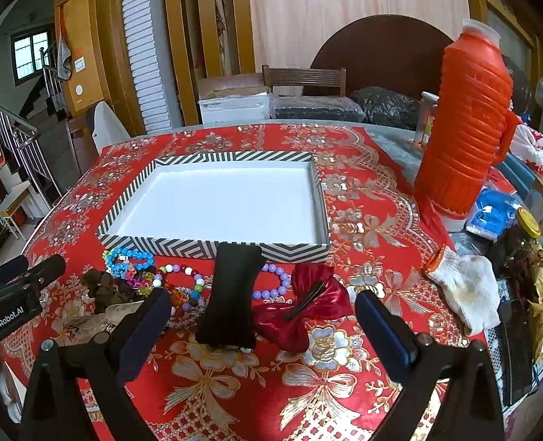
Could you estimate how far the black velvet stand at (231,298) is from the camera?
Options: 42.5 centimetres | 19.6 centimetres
19.6 centimetres
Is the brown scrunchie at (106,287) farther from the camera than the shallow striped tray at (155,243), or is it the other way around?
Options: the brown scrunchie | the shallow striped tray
the shallow striped tray
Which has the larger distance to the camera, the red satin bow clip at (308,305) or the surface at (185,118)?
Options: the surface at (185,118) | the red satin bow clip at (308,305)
the surface at (185,118)
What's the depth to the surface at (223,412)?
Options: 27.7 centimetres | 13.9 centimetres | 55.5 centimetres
13.9 centimetres
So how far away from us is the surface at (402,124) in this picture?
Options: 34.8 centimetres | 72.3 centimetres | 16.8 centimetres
72.3 centimetres
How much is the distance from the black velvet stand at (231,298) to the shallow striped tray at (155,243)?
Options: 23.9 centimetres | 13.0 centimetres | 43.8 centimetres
13.0 centimetres
